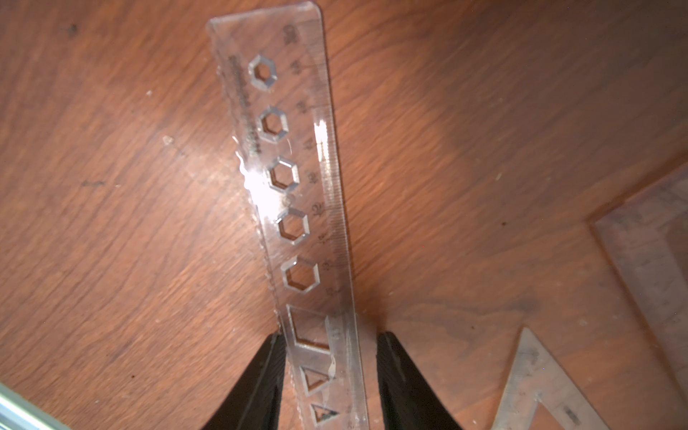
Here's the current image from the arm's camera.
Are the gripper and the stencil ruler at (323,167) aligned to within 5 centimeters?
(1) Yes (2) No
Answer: (2) No
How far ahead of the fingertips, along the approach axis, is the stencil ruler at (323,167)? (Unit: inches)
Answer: 0.6 inches.
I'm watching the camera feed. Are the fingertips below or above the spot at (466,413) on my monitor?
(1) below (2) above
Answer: (2) above
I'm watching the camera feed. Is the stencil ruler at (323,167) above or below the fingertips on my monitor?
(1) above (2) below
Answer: (1) above
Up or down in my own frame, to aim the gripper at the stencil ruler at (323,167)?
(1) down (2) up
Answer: (2) up
